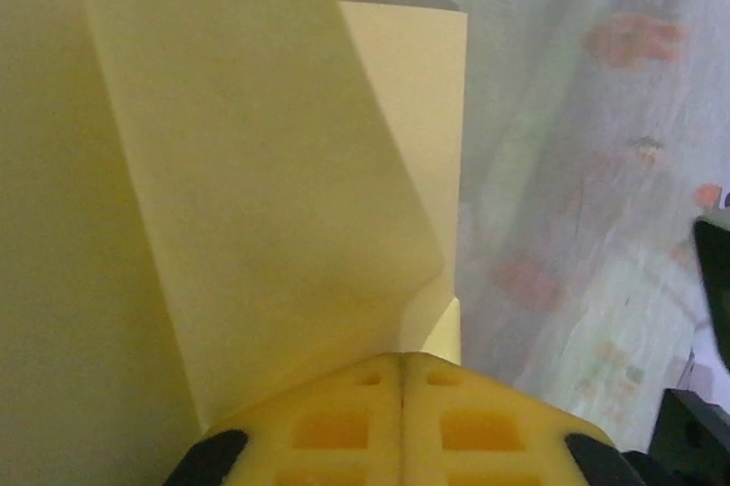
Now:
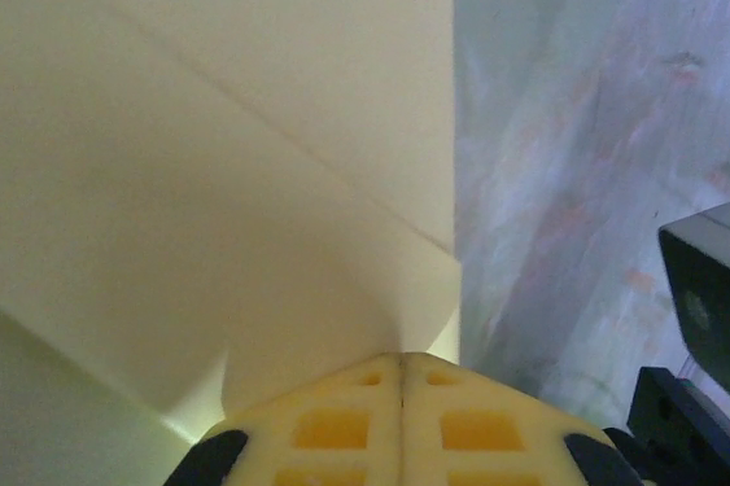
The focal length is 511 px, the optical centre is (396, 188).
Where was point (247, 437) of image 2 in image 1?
on the gripper
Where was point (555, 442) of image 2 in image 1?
on the gripper
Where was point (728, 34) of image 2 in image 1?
[686, 122]
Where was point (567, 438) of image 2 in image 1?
on the gripper
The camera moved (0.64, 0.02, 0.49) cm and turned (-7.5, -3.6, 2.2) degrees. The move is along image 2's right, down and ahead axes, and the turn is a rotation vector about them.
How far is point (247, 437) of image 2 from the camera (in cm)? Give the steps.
Match in image 1: it moves with the camera, so can't triangulate
Estimated depth ≈ 6.3 cm
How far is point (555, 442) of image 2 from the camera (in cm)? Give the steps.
Match in image 1: it moves with the camera, so can't triangulate
Estimated depth ≈ 6.2 cm
